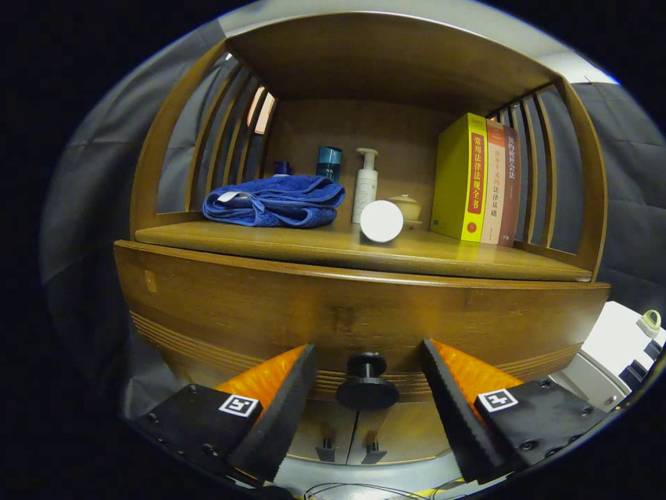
the thick yellow book near (460, 179) distance from viewpoint: 36.6 cm
further back: the small beige lidded pot near (405, 205) or the folded dark blue towel near (275, 201): The small beige lidded pot
the teal cylindrical container near (328, 163) range from camera: 49.1 cm
straight-line distance the folded dark blue towel near (275, 201) to the white pump bottle near (365, 185): 28.6 cm
the small dark blue cap near (282, 167) depth: 51.8 cm
est. distance the small beige lidded pot near (405, 205) to the point at (402, 299): 36.9 cm
depth of the point at (282, 212): 29.6 cm
